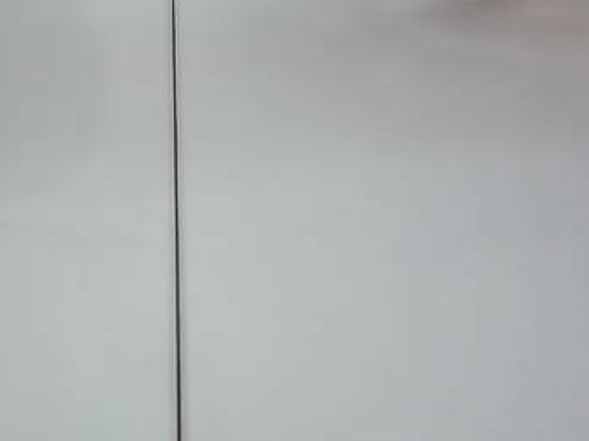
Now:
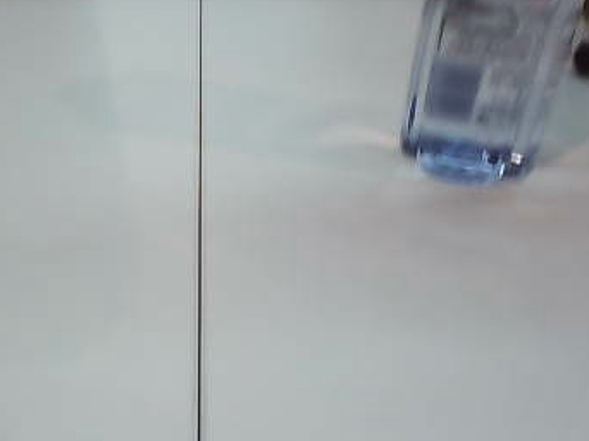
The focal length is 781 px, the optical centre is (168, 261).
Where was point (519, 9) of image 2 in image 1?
out of view
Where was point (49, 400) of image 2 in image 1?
[9, 243]
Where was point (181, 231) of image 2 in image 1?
[153, 56]
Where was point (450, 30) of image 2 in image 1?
out of view
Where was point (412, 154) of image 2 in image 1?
out of view
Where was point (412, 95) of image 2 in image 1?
out of view
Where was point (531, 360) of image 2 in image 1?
[546, 174]
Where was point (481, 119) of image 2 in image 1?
out of view
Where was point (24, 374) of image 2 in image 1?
out of view
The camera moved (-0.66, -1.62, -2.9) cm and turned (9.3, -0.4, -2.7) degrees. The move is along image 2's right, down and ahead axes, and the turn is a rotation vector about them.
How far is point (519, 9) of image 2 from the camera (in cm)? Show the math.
In image 1: out of view, so can't triangulate
Depth by eye ≈ 32.1 cm
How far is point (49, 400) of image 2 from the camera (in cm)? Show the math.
In image 1: (9, 243)
Lens distortion: small
Without the rotation = (9, 243) rotated by (-9.3, 0.4, 2.7) degrees = (11, 363)
Shift in x = 11 - 49 = -38 px
Pixels from centre = 11 - 168 = -157 px
Depth = (focal length · move right - pixels from centre · move ahead) / shift = (781 · (-0.66) - (-157) · (-2.9)) / (-38) = (-515.46 - 455.3) / (-38) = -970.76 / (-38) = 25.5 cm
